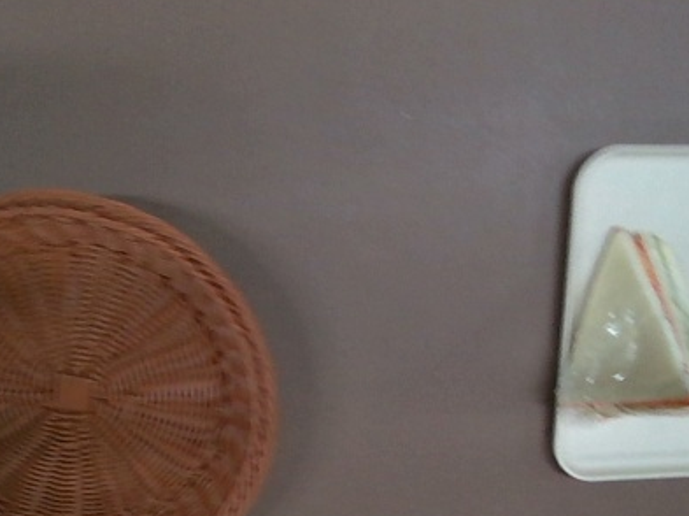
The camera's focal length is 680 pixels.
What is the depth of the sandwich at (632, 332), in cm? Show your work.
Real size ~ 14.4 cm
Edges: (622, 228), (641, 411)
Size in pixels = sqrt((641 - 622)**2 + (411 - 228)**2) = 184 px
Depth = focal length * real size / size in pixels = 680 * 14.4 / 184 = 53.2 cm
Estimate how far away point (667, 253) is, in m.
0.531
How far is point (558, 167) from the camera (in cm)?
51.1
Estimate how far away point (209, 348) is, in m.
0.502
